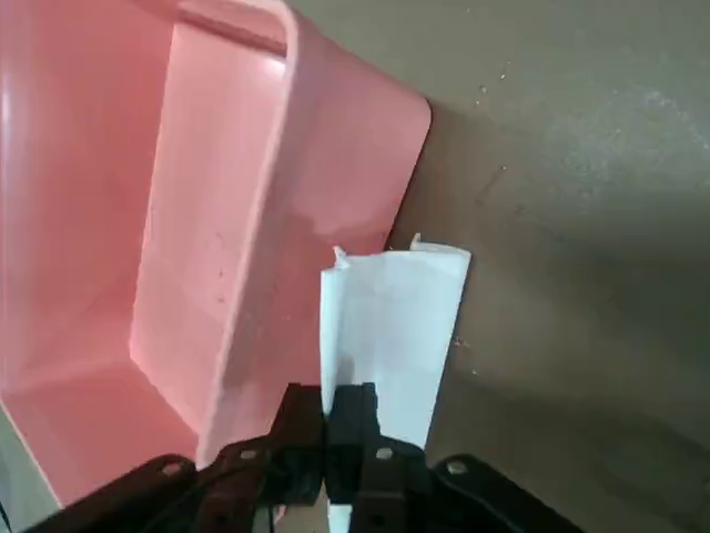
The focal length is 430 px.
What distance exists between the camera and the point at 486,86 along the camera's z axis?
0.608 ft

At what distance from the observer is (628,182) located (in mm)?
159

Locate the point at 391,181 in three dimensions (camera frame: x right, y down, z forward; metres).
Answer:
(0.015, -0.041, 0.196)

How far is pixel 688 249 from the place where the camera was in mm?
152

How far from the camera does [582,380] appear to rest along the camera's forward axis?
0.178 metres

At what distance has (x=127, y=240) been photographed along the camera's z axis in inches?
14.03

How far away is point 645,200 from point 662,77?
0.043m

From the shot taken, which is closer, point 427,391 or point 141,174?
point 427,391

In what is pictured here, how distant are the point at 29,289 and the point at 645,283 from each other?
0.387 meters

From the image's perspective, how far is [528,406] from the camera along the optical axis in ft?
0.634

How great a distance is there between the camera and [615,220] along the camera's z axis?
16.4 cm

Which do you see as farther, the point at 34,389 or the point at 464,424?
the point at 34,389

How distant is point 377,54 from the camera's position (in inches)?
8.44

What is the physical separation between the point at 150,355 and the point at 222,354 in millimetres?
279

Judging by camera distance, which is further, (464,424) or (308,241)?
(464,424)

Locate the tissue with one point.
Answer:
(387,327)

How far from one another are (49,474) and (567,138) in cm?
37.5

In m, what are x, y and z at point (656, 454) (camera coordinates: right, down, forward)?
(0.116, 0.072, 0.166)
